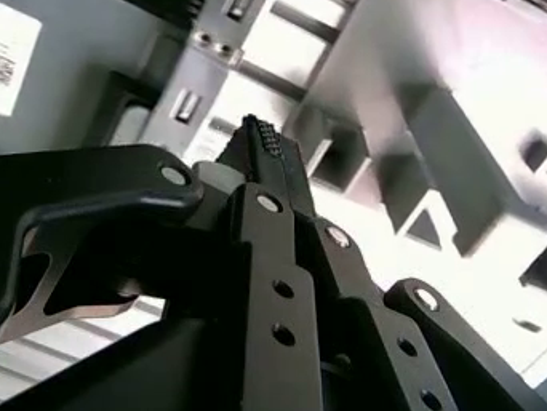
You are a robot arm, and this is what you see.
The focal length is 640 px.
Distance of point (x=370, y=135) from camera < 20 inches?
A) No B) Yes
B
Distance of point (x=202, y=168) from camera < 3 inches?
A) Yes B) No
B
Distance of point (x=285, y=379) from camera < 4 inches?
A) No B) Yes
B
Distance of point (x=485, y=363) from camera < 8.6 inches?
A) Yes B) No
A
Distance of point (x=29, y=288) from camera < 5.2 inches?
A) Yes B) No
A
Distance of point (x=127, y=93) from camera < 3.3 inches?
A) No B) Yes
A
